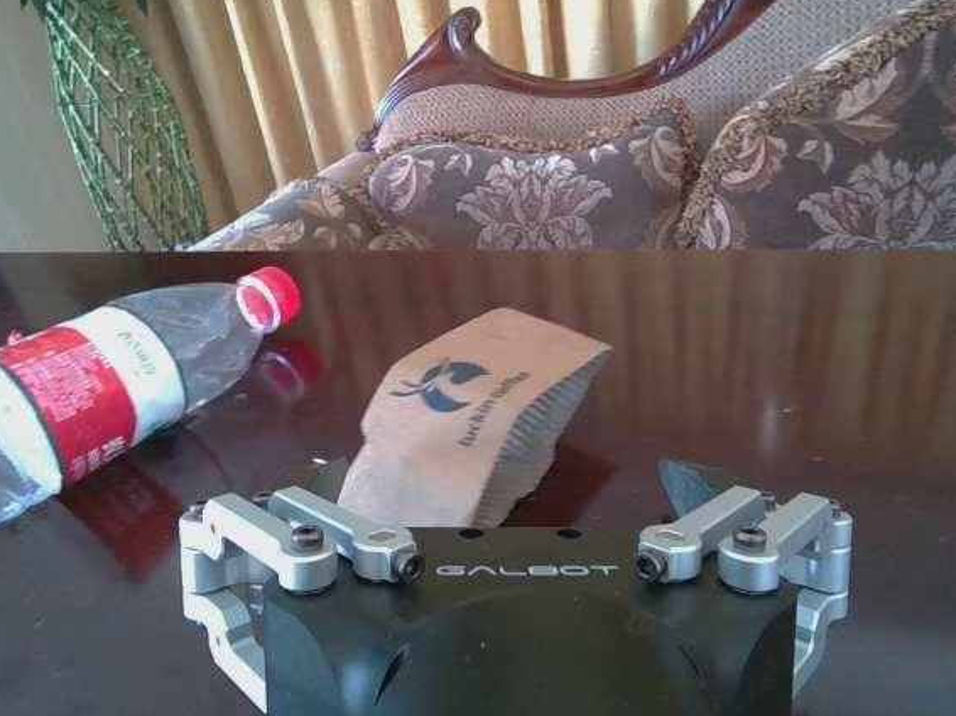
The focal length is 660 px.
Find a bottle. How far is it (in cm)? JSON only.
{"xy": [38, 411], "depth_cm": 24.3}
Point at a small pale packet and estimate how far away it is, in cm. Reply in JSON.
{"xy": [467, 419], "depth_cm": 22.4}
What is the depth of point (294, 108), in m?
2.427
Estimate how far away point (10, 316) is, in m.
0.452
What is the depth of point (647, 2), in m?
1.857
